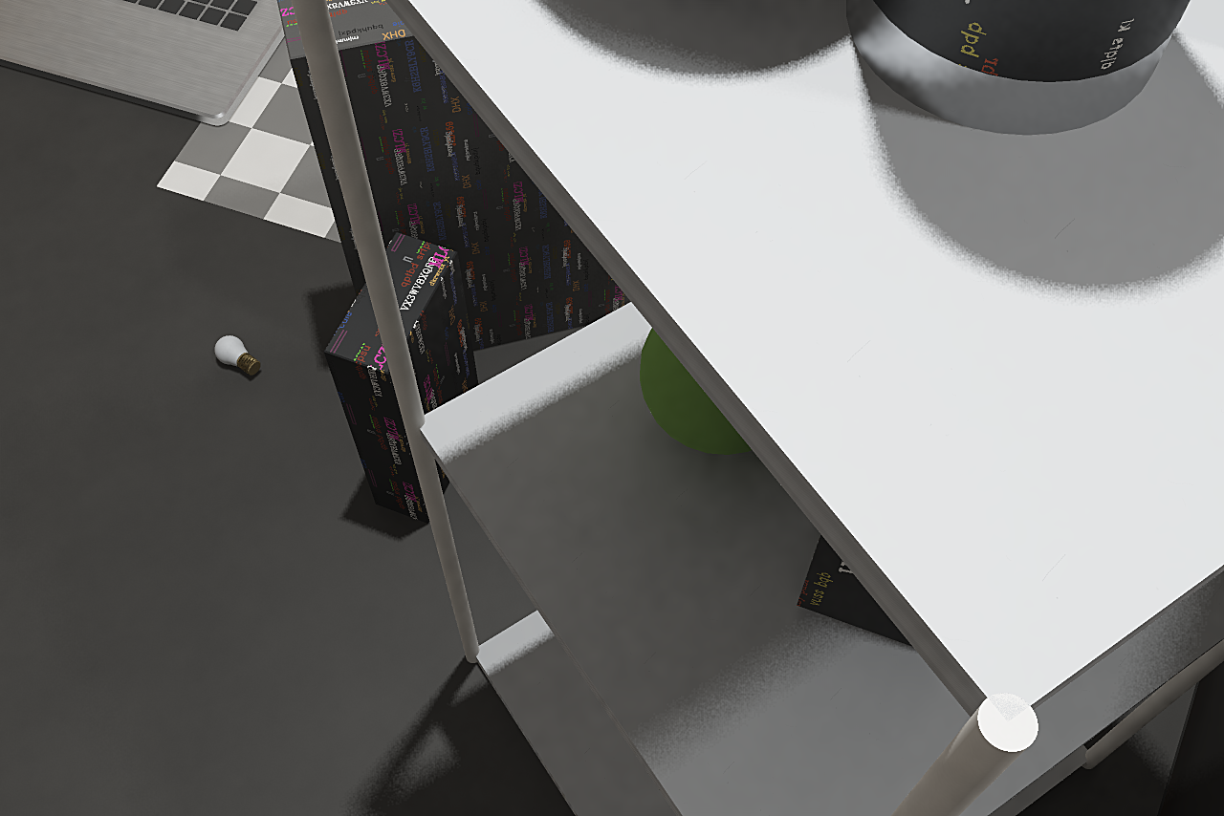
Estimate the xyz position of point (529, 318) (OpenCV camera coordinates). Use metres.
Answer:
(-0.058, -0.063, 0.915)

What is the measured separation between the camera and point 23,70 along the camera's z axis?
3.477 feet

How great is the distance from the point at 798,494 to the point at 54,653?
2.335 feet

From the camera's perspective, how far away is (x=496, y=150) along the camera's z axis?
760 mm

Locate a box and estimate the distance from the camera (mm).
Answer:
(432, 359), 761 mm

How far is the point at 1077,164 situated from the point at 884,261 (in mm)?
48

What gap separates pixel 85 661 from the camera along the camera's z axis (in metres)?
0.814

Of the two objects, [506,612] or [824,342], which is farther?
[506,612]

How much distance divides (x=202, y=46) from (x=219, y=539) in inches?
17.31

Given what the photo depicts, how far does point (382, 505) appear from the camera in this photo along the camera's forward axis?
0.867 m

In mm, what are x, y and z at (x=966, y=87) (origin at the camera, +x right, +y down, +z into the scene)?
(70, -63, 258)

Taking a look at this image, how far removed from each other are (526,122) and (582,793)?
0.573 m

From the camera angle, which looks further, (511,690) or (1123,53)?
(511,690)

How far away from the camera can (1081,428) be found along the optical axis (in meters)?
0.231

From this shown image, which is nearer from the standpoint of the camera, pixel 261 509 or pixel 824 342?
pixel 824 342

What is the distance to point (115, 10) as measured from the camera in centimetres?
108.3

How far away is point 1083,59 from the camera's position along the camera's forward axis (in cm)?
24.8

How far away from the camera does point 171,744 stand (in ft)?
2.585
